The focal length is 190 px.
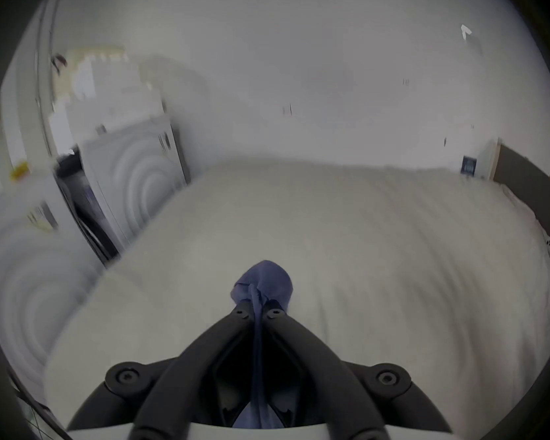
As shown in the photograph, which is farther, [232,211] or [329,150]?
[329,150]

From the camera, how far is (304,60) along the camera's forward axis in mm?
678

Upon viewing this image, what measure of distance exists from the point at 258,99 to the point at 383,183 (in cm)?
71.7

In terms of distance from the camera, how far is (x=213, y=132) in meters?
0.936

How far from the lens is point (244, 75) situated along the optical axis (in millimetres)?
747

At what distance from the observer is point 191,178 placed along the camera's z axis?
3.660ft

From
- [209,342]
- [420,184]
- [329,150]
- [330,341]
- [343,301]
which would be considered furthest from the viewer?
[329,150]

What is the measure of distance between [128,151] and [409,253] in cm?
97.5

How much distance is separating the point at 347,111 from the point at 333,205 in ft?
1.894

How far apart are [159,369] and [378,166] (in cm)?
113.8

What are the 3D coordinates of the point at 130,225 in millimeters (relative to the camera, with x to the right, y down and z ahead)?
(-549, 23, 570)

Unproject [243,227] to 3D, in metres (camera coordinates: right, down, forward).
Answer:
(-0.086, 0.020, 0.504)

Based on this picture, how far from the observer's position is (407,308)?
0.282m

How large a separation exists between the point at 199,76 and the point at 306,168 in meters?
0.761

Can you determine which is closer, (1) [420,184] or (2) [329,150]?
(1) [420,184]

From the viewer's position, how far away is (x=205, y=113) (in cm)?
87.1

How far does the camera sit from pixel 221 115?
87.6 centimetres

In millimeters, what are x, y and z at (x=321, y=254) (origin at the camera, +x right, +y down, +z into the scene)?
(107, 78, 416)

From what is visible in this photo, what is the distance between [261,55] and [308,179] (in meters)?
0.668

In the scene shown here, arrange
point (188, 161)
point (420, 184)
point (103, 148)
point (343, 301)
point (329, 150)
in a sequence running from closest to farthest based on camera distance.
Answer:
1. point (343, 301)
2. point (103, 148)
3. point (420, 184)
4. point (329, 150)
5. point (188, 161)

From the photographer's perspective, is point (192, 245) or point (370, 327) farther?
point (192, 245)

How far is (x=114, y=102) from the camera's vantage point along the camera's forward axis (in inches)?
17.60

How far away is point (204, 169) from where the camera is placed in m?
1.074
